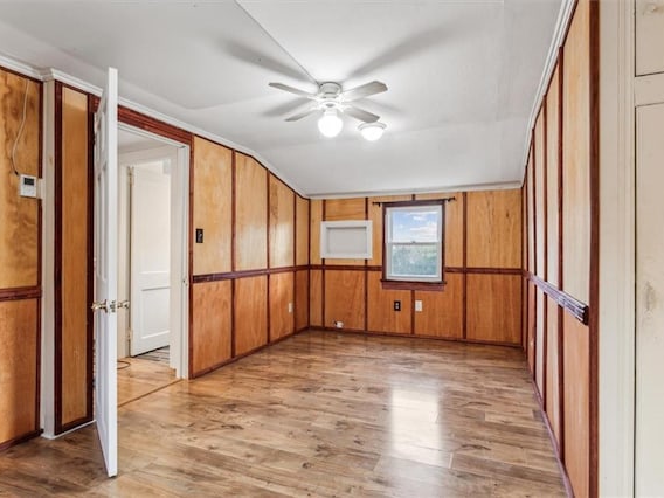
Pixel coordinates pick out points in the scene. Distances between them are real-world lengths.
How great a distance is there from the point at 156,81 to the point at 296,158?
6.71ft

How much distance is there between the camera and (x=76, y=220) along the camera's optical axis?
7.99 ft

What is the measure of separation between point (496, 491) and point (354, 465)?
73 centimetres

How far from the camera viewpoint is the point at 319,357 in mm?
4064

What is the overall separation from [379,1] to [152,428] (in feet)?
9.42

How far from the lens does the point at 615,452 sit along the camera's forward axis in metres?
1.16

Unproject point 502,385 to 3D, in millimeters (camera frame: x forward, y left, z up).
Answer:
(3156, -1512, -1210)

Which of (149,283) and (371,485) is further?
(149,283)

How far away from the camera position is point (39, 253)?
2.29m

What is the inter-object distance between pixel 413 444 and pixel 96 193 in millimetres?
2637

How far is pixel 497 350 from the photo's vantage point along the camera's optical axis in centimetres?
427

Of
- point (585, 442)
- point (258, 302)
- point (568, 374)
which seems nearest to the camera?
point (585, 442)

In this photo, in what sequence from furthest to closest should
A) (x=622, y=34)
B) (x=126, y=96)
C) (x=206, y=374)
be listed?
(x=206, y=374), (x=126, y=96), (x=622, y=34)

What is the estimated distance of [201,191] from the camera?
136 inches

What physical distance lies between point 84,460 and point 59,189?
1.66 metres

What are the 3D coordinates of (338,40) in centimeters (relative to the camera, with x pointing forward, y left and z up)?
(193, -4, 113)

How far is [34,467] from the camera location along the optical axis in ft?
6.54

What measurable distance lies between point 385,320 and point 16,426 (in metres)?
3.91

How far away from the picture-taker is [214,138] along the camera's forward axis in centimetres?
358

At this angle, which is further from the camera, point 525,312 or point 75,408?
point 525,312

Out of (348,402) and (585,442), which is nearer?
(585,442)

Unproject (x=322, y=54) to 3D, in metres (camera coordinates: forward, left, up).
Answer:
(2.05, 0.06, 1.12)

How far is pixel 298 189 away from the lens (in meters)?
5.21
